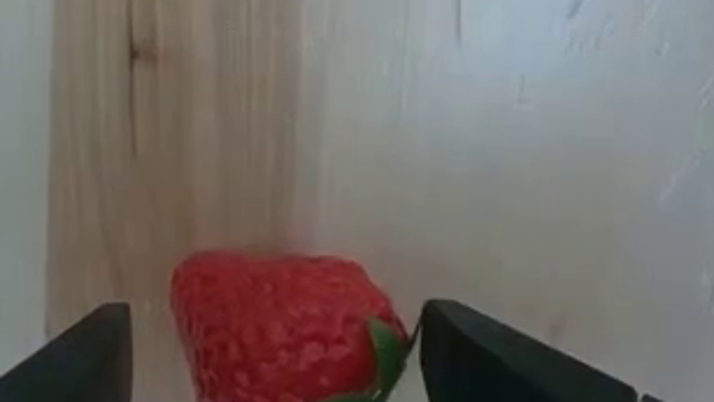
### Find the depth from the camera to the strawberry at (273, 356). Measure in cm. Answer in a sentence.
The camera's distance to the strawberry at (273, 356) comes out to 10.3 centimeters.

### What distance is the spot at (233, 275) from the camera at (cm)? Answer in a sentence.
From the viewpoint of this photo, the spot at (233, 275) is 11.1 centimeters away.

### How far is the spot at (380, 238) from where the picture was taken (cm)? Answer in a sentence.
Relative to the camera, the spot at (380, 238) sits at a depth of 12.5 centimeters.

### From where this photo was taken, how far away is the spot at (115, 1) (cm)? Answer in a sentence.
The spot at (115, 1) is at a depth of 11.4 centimeters.

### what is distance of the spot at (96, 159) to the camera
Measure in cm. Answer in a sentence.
From the lens, the spot at (96, 159) is about 11.7 centimeters away.

